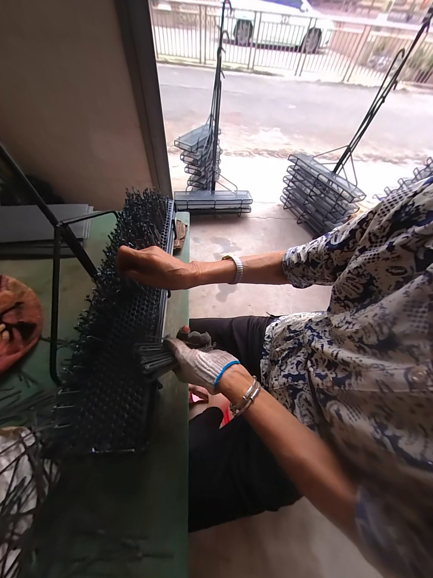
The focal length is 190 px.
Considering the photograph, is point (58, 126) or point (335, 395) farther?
point (58, 126)

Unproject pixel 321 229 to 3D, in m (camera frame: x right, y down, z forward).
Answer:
(0.874, -0.492, 1.597)

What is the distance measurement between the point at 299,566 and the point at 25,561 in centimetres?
89.5

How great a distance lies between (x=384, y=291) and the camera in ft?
0.753

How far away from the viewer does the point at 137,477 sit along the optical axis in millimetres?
338

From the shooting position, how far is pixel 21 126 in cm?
112.5

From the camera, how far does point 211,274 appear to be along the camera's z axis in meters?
0.368

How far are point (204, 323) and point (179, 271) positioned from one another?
286 millimetres

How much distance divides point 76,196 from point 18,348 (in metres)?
1.589

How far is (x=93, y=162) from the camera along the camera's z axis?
132.1 centimetres

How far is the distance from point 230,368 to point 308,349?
143mm

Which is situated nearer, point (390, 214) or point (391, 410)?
point (391, 410)

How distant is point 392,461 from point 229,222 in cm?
164.6

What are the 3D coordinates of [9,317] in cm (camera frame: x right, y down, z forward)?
(-45.6, 6.4, 42.3)

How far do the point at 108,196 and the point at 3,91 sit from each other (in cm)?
69.0

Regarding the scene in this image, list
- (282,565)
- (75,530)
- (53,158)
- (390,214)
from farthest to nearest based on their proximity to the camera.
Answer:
(53,158) > (282,565) > (75,530) > (390,214)

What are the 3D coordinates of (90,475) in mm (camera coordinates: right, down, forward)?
(-215, 320, 328)

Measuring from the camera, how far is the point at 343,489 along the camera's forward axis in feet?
0.750

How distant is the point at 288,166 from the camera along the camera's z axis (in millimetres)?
1570

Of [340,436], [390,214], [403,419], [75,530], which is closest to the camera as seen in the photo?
[403,419]

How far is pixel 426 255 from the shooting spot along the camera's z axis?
0.601 ft

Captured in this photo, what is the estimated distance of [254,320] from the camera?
1.891 feet

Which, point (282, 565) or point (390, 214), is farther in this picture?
point (282, 565)
